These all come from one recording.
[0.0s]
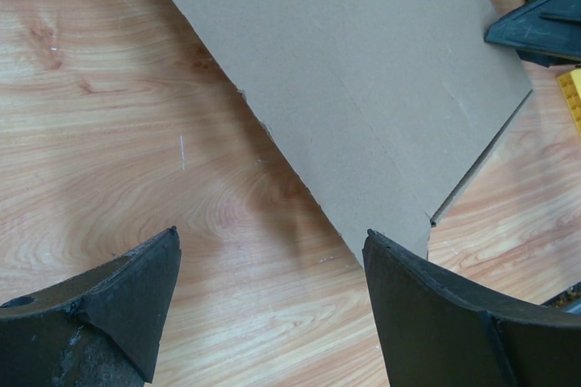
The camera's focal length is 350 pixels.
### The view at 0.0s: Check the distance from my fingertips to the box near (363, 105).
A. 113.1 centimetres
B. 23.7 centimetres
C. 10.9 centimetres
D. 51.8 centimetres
C. 10.9 centimetres

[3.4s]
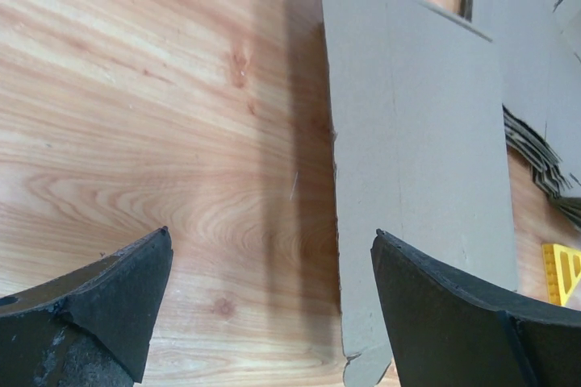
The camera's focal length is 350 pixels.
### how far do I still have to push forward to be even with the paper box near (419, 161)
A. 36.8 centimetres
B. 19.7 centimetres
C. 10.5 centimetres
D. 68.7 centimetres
C. 10.5 centimetres

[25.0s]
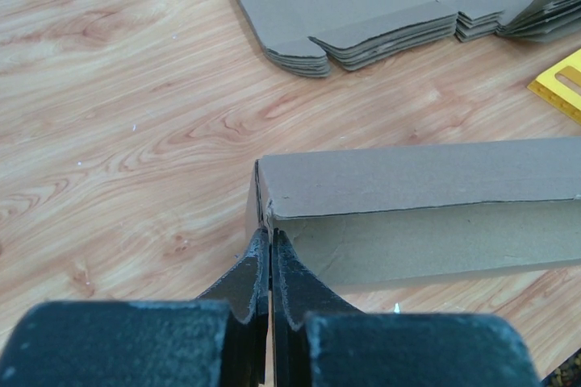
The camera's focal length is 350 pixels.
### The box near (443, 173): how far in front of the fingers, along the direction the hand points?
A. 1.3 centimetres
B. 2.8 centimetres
B. 2.8 centimetres

